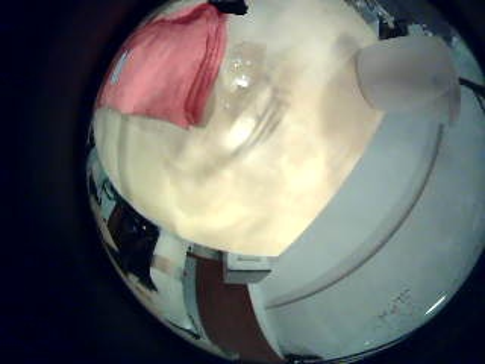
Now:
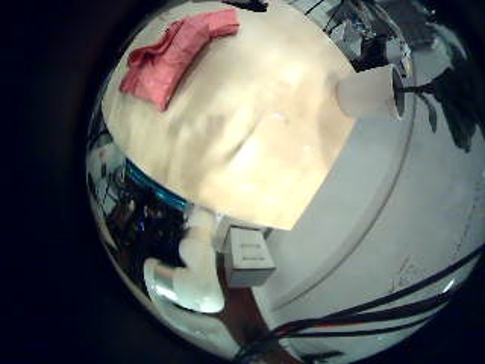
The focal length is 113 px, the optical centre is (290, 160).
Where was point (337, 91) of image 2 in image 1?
[356, 64]
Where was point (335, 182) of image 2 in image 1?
[345, 189]
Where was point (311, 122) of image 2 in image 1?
[308, 116]
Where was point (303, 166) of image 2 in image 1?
[293, 191]
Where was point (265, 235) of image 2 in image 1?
hidden
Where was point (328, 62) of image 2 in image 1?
[338, 21]
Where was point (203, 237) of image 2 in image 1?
[168, 268]
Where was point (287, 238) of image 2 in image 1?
hidden
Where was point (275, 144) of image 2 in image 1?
[236, 162]
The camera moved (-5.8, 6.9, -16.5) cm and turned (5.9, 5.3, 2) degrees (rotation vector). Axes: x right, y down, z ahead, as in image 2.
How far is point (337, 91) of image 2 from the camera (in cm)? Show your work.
Match in image 1: (356, 64)
Lens distortion: too large to triangulate
Depth by eye ≈ 37.0 cm
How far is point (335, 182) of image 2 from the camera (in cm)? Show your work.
Match in image 1: (345, 189)
Lens distortion: small
With the camera's turn undone = (345, 189) rotated by (-5.9, -5.3, -2) degrees = (335, 199)
Disparity in y = 199 - 182 = 17 px
Pixels from centre = 199 - 160 = 39 px
Depth = (focal length · move down - pixels from centre · move ahead) / disparity = (113 · 6.9 - 39 · (-16.5)) / 17 = (779.7 - (-643.5)) / 17 = 1423.2 / 17 = 83.7 cm
